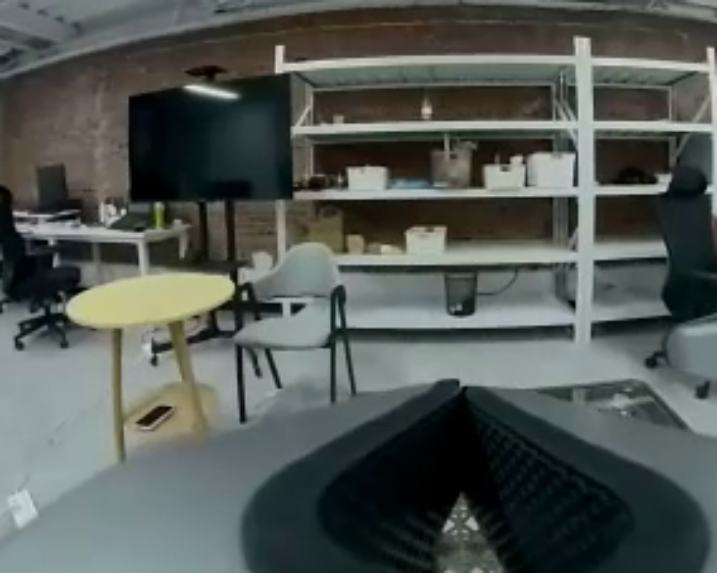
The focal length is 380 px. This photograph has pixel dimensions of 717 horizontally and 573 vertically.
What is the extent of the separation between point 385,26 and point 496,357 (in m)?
2.640

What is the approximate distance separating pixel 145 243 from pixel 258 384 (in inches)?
59.20

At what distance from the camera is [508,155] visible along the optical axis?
2.637 metres

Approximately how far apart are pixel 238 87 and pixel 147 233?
4.919ft

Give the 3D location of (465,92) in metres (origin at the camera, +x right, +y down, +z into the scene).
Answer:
(0.790, -1.493, 2.592)

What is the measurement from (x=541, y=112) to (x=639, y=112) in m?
0.866

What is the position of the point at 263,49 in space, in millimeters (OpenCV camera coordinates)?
(-900, -1959, 2895)

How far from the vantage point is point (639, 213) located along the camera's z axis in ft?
8.159

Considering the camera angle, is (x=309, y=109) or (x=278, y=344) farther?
(x=309, y=109)

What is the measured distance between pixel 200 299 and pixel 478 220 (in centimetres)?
216.4

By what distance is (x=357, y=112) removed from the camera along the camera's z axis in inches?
111.67

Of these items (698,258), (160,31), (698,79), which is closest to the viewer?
(698,258)

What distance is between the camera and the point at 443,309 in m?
2.711

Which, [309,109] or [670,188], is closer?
[670,188]

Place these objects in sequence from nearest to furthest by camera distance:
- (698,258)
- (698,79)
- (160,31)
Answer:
(698,258)
(698,79)
(160,31)

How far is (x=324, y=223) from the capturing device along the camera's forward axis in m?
2.539

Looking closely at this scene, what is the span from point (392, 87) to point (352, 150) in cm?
59.8

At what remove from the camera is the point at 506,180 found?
210.4 cm

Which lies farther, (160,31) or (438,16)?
(160,31)

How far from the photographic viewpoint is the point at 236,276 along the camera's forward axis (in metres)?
2.489

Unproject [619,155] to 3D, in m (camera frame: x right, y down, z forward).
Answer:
(2.039, -0.976, 2.404)

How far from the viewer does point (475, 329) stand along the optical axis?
2.701 m

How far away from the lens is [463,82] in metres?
2.506
